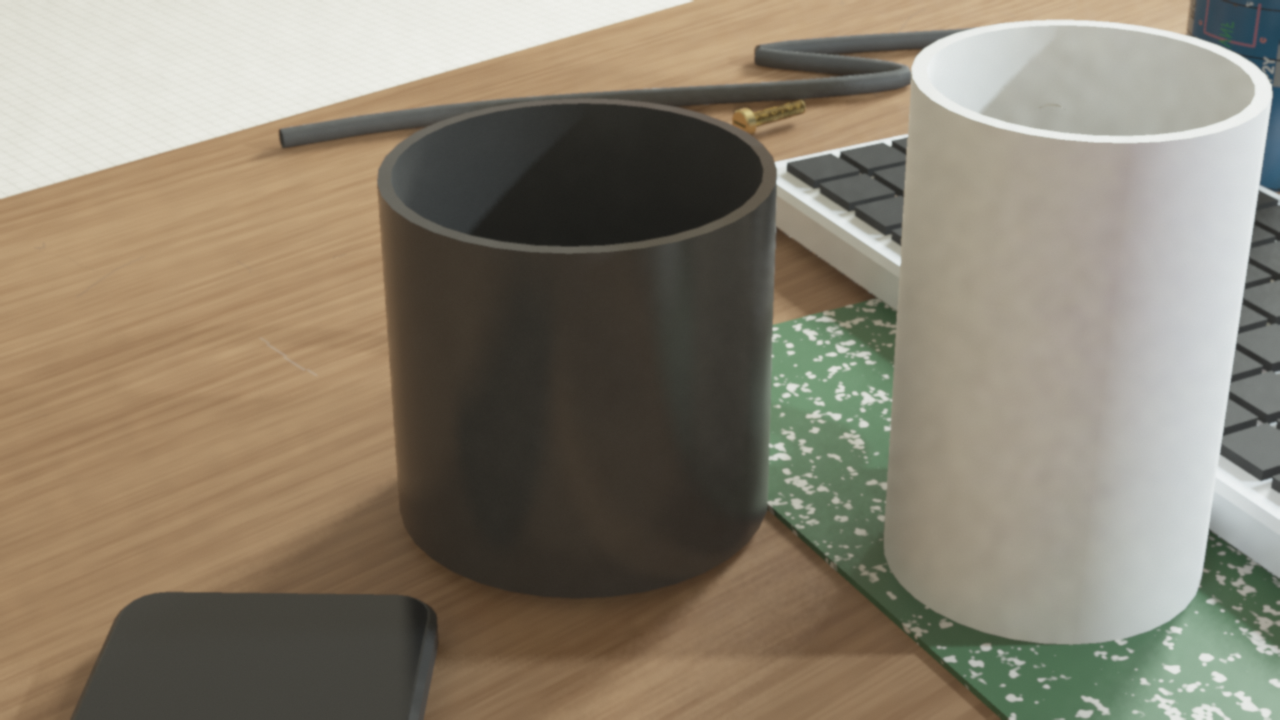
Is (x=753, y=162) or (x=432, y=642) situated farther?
(x=753, y=162)

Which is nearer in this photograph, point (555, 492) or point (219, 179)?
point (555, 492)

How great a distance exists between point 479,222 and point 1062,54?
0.463 feet

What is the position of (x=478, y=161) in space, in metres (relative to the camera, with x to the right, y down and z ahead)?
(-0.038, -0.047, 0.482)

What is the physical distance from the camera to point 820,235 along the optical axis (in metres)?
0.596

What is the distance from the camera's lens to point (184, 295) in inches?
23.12

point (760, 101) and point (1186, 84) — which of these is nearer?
point (1186, 84)

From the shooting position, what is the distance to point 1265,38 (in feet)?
2.005

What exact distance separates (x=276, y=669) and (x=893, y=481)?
138mm

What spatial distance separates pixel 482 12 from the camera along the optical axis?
301.9cm

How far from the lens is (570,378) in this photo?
423mm

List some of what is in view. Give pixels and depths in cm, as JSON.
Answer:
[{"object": "mug", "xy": [580, 353], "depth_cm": 42.1}]

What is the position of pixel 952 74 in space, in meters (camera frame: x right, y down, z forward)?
(0.066, -0.060, 0.434)

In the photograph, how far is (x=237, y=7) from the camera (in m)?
3.045

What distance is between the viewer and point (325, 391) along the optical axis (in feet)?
1.760

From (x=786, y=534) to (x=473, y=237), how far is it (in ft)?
0.361

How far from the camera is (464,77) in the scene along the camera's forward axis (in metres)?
0.746

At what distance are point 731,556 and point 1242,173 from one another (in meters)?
0.141
